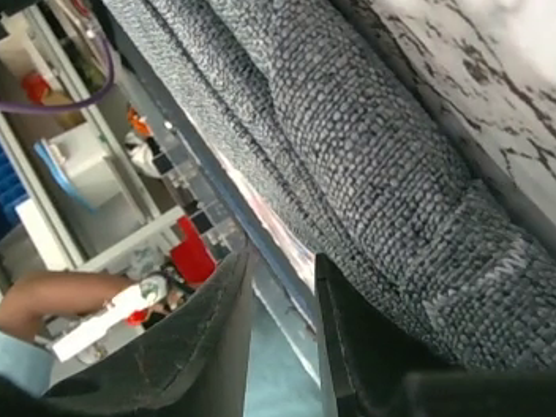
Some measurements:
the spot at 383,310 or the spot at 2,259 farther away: the spot at 2,259
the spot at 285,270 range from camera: 40.3 cm
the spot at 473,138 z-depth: 7.4 cm
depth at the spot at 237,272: 13.2 cm
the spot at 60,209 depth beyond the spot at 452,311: 233.4 cm
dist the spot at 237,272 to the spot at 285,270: 27.3 cm
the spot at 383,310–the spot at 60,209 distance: 245.7 cm
